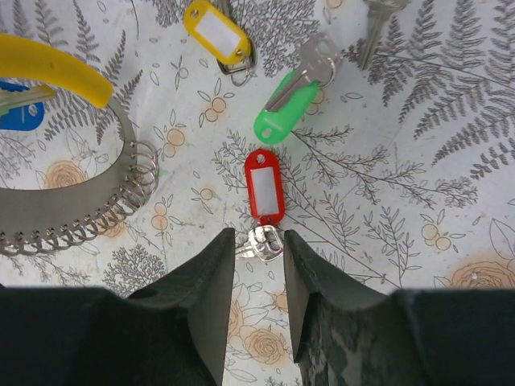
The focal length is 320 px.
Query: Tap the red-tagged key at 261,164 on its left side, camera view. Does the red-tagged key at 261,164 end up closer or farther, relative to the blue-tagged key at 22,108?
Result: farther
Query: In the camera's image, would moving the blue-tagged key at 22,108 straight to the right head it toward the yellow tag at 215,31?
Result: yes
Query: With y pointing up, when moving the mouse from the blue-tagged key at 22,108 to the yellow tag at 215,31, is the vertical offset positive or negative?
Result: positive
